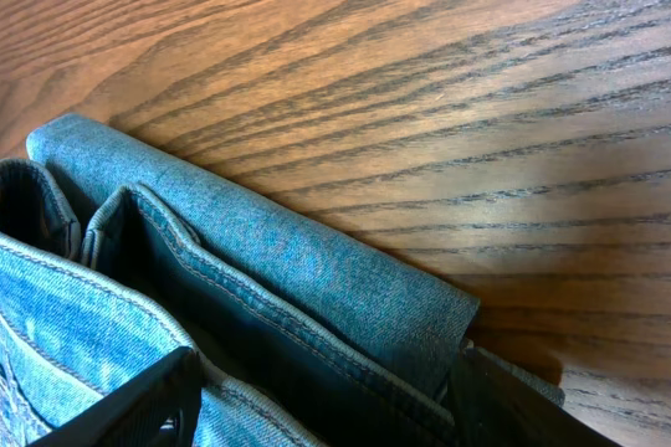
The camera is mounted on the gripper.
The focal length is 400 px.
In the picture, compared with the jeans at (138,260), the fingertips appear lower.
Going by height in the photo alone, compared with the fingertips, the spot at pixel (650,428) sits lower.
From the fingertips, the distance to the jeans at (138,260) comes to 8.8 centimetres.
